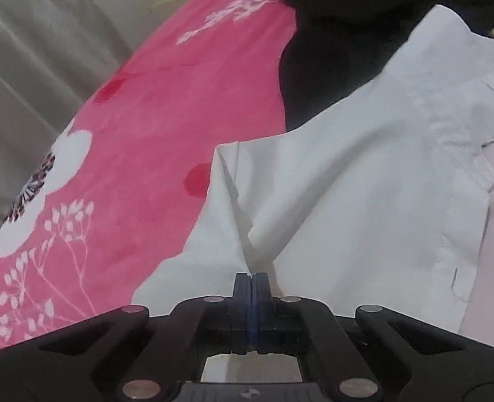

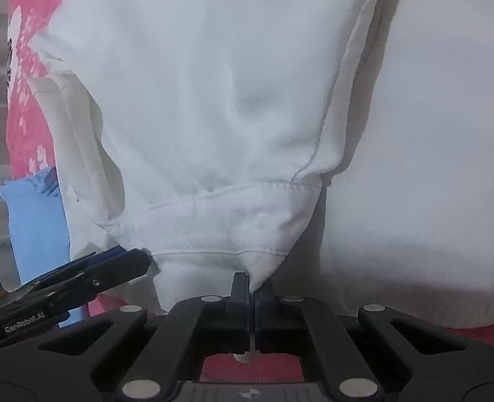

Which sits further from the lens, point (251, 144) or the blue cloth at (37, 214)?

blue cloth at (37, 214)

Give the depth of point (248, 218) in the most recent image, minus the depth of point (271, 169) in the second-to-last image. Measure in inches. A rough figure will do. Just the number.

-3

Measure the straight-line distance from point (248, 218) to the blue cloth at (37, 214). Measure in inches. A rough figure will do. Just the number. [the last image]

16

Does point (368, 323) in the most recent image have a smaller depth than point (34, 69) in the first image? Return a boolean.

True

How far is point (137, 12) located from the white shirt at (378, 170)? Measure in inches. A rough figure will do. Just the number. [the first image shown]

56

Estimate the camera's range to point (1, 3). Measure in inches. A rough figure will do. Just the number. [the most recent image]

48

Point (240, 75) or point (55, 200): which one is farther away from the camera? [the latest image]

point (55, 200)

